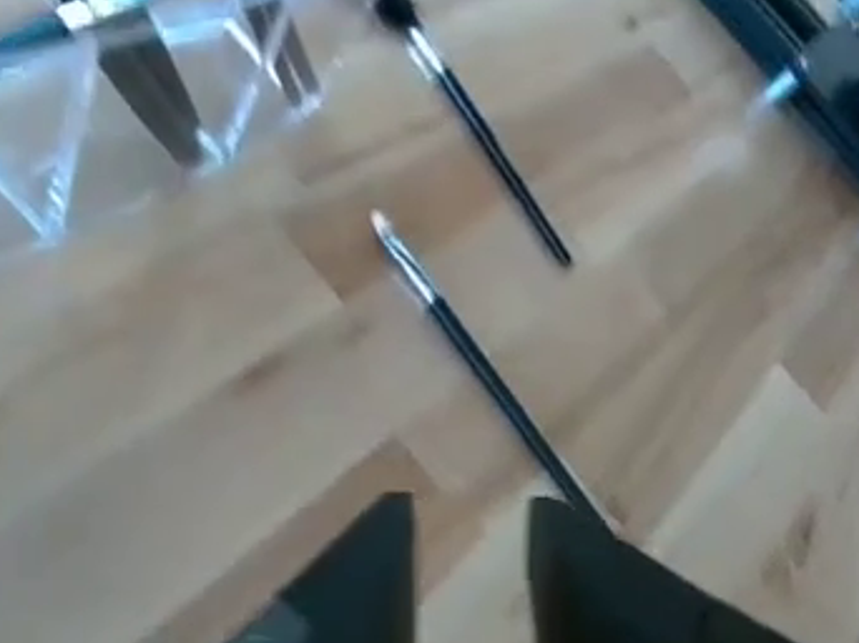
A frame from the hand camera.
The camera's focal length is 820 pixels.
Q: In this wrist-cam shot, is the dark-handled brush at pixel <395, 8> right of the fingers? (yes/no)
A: no
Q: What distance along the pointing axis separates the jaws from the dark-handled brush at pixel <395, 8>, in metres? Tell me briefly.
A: 0.294 meters along the approach axis.
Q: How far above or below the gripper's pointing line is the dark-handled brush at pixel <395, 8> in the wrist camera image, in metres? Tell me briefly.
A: Should be 0.094 meters up.
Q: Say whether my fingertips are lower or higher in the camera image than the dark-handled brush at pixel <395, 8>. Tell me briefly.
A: In the camera image, the fingertips appear lower than the dark-handled brush at pixel <395, 8>.
